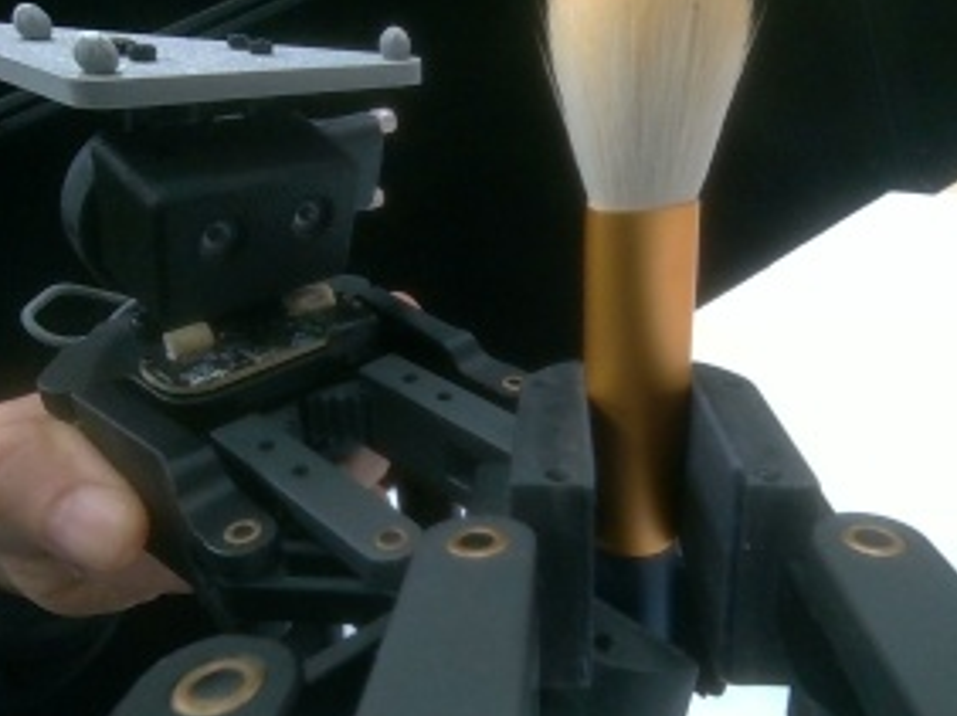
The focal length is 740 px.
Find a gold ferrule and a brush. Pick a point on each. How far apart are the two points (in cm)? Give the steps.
Gold ferrule: at (639, 246), depth ~ 8.7 cm
Brush: at (649, 25), depth ~ 7.7 cm
Gap in the image plane ~ 2.2 cm
Depth gap = 8.7 - 7.7 = 1.0 cm
Total distance = sqrt(gap in the image plane**2 + depth gap**2) = sqrt(2.2**2 + 1.0**2) = 2.4 cm
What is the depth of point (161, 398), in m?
0.138
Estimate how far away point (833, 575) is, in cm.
6.5
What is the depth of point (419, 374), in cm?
16.0
